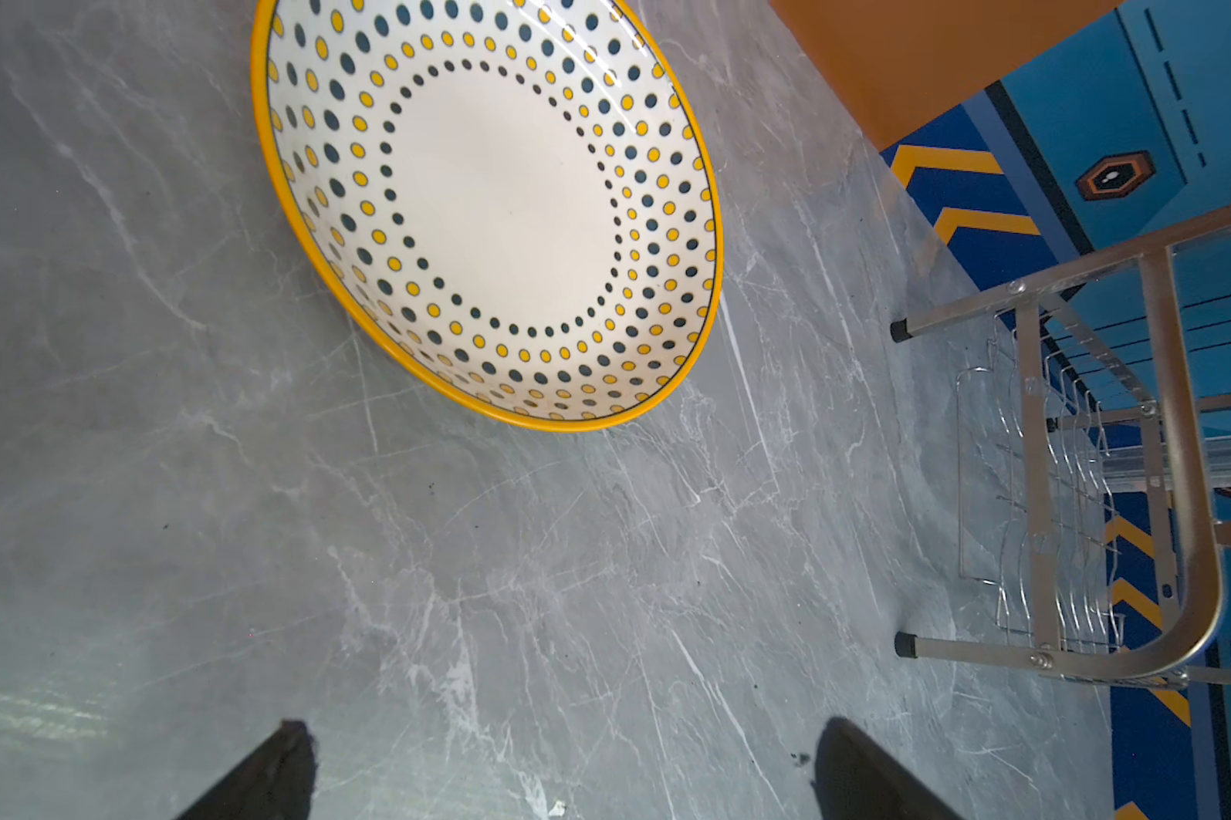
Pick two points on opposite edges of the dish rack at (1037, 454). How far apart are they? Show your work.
True size ≈ 23.8 cm
Edges: (1109, 248), (1109, 683)
Size in the image = 683 − 248 = 435 px
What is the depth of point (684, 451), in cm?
28.0
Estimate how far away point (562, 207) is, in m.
0.240
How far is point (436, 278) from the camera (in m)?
0.204
